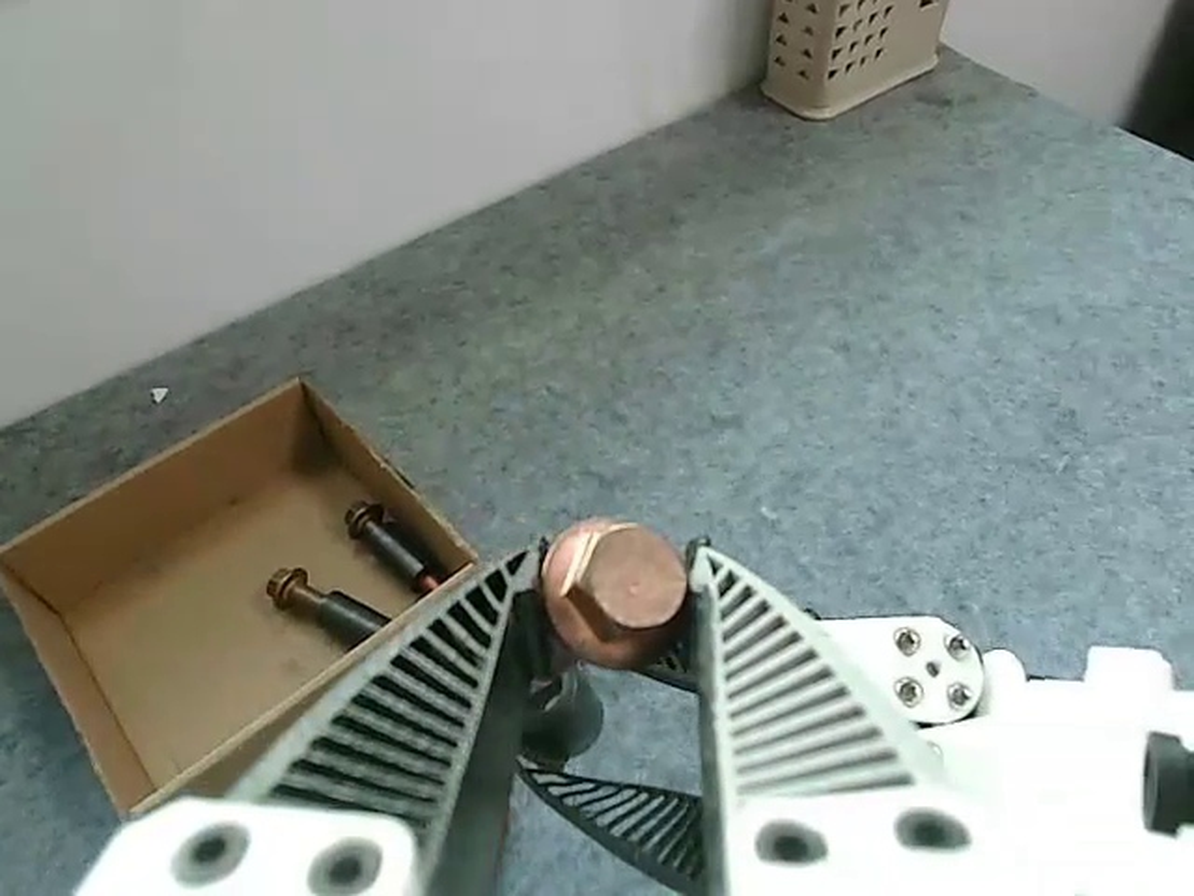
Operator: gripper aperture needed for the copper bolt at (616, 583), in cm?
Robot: 2.0 cm
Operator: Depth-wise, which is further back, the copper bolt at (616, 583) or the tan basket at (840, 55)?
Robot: The tan basket
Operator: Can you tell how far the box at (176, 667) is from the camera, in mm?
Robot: 374 mm
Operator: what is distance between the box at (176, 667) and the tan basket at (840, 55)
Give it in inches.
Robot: 22.8 in
